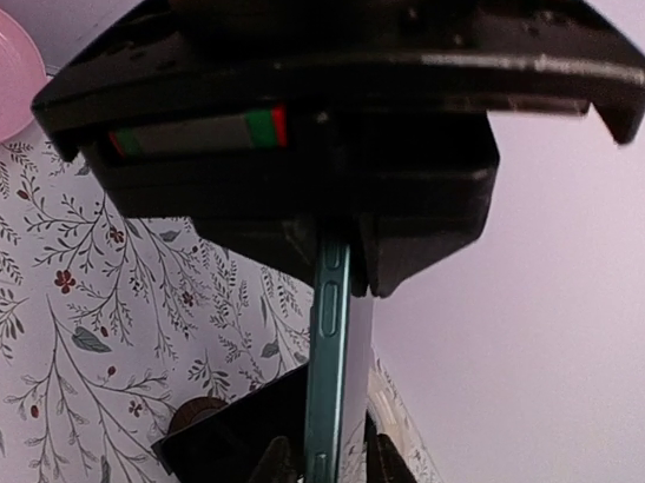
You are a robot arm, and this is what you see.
[request] Going by depth from the camera, is the point at (158, 330) the nearer one relative to the point at (152, 477)? Return a boolean.
[reply] False
[request] Going by depth from the camera, is the point at (124, 96) the nearer one relative to the point at (568, 269)? Return a boolean.
[reply] True
[request] Going by depth from the camera, is the point at (525, 391) the nearer one relative to the point at (7, 449)? Return a boolean.
[reply] False
[request] If I'm looking through this camera, how far away is the point at (111, 339)?
[reply] About 27.3 cm
[request] Based on this photo, what's the distance between the point at (568, 269) and the point at (124, 96)?
[reply] About 61.0 cm
[request] Any idea how far the point at (111, 339) is from the point at (7, 449)?
[reply] About 12.1 cm
[request] How much distance lies between the point at (152, 477) and the point at (525, 391), point to point?
[reply] About 53.7 cm
